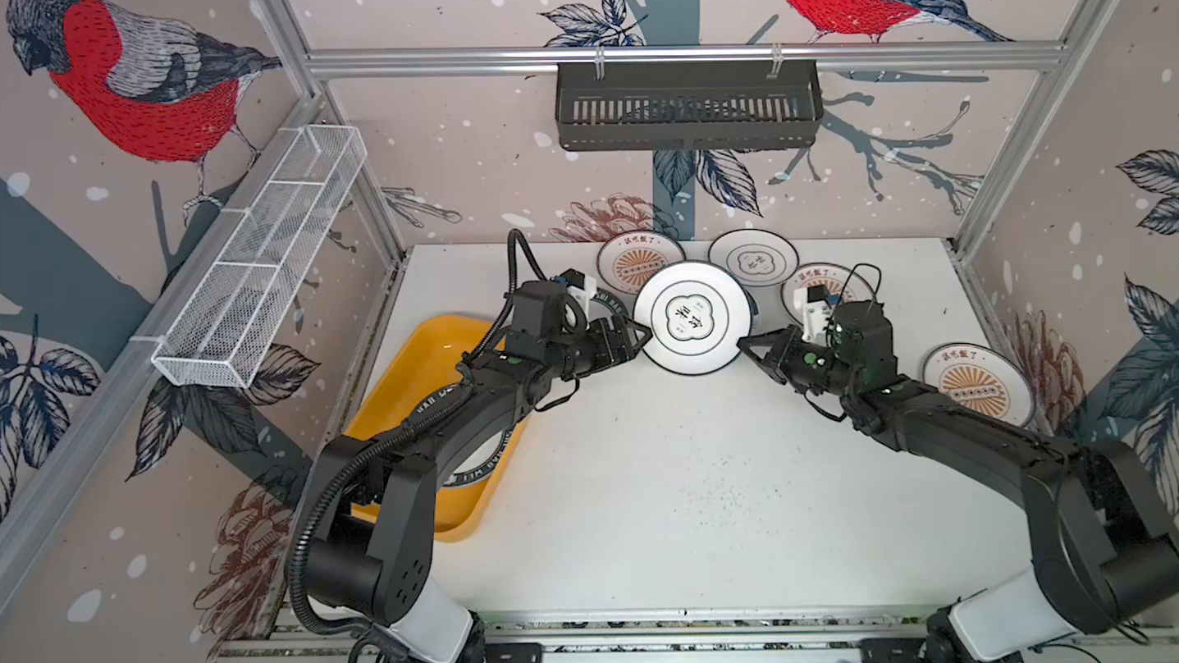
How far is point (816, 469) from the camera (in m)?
0.92
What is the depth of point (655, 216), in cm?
122.2
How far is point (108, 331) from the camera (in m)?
0.64
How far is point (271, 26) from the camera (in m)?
0.88
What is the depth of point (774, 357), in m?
0.77
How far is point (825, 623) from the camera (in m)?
0.81
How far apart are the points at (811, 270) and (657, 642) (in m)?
0.71
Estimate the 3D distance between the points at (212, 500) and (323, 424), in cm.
25.5
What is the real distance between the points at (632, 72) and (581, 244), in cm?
41.8
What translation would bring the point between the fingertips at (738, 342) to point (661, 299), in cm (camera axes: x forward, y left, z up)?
3.2, 11.2, 6.3
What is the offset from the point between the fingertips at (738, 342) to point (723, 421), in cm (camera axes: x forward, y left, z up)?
10.5, 1.0, -13.7
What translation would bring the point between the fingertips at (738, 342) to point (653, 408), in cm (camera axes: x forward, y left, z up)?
10.4, 12.4, -11.5
